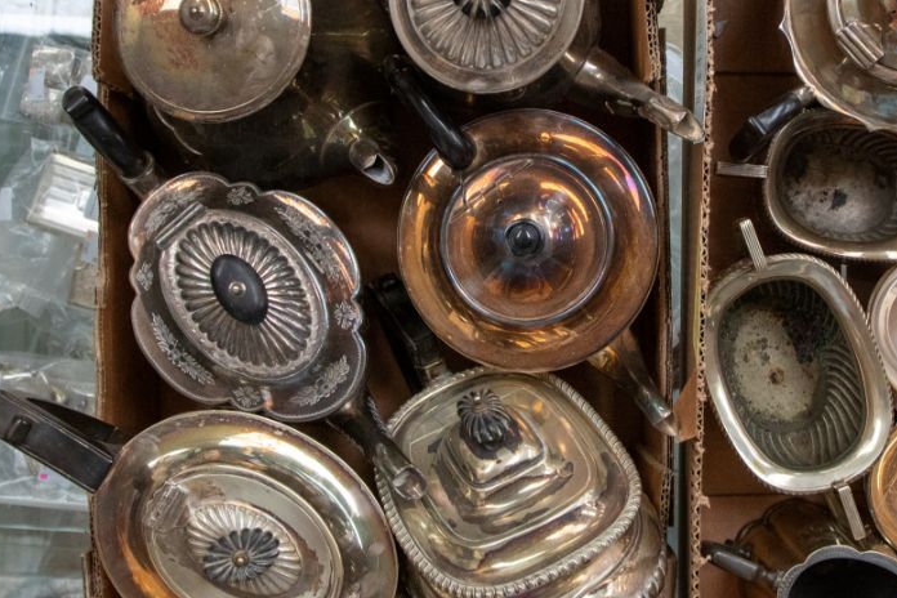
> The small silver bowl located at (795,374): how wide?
3.5 inches
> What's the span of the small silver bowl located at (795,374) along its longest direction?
6.7 inches
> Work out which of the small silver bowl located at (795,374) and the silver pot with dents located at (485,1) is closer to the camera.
the silver pot with dents
